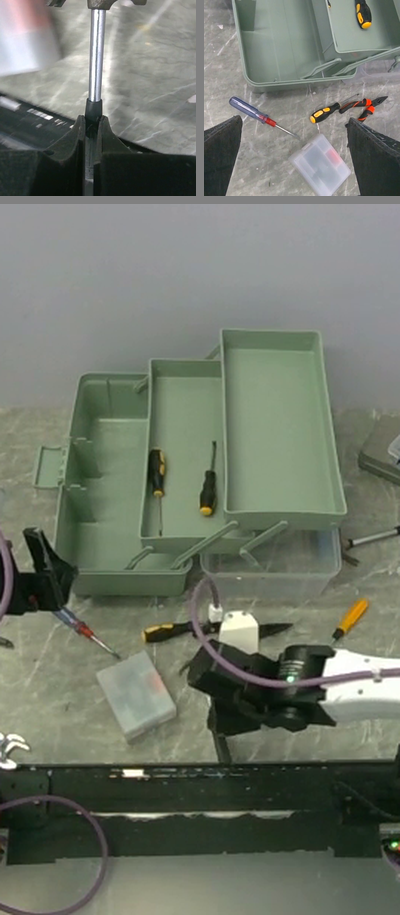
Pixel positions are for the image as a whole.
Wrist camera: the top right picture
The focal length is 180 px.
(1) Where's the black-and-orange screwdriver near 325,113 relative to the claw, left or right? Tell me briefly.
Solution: For the black-and-orange screwdriver near 325,113, it's right.
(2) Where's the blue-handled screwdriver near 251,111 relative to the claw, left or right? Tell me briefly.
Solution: For the blue-handled screwdriver near 251,111, it's left.
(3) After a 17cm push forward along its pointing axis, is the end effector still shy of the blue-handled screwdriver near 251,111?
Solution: no
